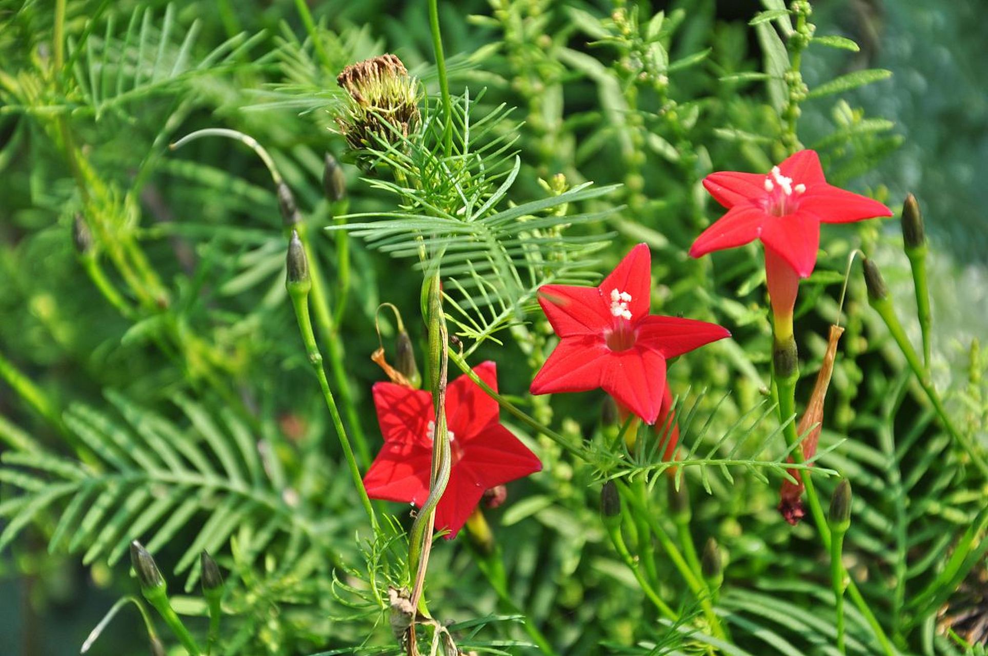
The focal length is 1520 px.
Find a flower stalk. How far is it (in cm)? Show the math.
Position in the image: (314, 355)
Endpoints: (294, 231), (374, 528)
Apparent size = √((374 − 294)² + (528 − 231)²) = 308 px
True size ≈ 3.5 cm
Distance from the camera = focal length × true size / apparent size = 1520 × 3.5 / 308 = 17.3 cm
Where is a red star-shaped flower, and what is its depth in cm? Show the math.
Position in the image: (781, 209)
Endpoints: (698, 237), (887, 207)
Apparent size = √((887 − 698)² + (237 − 207)²) = 191 px
True size ≈ 2.2 cm
Distance from the camera = focal length × true size / apparent size = 1520 × 2.2 / 191 = 17.5 cm
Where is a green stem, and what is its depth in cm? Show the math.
Position in the image: (438, 438)
Endpoints: (417, 605), (438, 275)
Apparent size = √((438 − 417)² + (605 − 275)²) = 331 px
True size ≈ 3.7 cm
Distance from the camera = focal length × true size / apparent size = 1520 × 3.7 / 331 = 17.0 cm
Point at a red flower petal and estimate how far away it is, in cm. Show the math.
Position in the image: (841, 205)
Endpoints: (799, 201), (891, 211)
Apparent size = √((891 − 799)² + (211 − 201)²) = 93 px
True size ≈ 1.0 cm
Distance from the camera = focal length × true size / apparent size = 1520 × 1.0 / 93 = 16.3 cm
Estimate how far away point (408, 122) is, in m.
0.169
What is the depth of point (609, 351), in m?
0.176
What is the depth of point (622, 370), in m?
0.171
